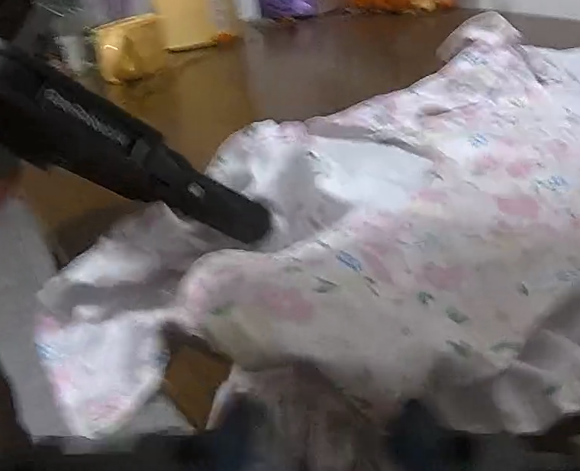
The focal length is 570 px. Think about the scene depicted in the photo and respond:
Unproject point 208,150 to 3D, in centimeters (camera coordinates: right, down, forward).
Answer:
(-6.0, -6.3, 41.4)

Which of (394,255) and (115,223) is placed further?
(115,223)

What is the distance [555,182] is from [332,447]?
0.611 feet

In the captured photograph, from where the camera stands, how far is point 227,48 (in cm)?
81.0

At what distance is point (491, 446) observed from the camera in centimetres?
8.4

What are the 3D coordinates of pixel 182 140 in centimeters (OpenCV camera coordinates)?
(-8.7, -7.7, 45.0)

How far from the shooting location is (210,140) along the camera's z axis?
43.2 centimetres

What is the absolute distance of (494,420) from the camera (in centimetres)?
14.2

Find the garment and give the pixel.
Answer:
(518, 225)

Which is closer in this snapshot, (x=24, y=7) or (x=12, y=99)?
(x=12, y=99)

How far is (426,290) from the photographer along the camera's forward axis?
6.71 inches

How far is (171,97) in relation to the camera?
0.595 m

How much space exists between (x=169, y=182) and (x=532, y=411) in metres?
0.159

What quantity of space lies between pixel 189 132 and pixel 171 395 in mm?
324

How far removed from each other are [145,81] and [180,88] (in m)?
0.110

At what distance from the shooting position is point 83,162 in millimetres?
218

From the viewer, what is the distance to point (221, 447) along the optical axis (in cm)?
9.1

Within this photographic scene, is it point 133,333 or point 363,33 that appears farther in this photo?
point 363,33
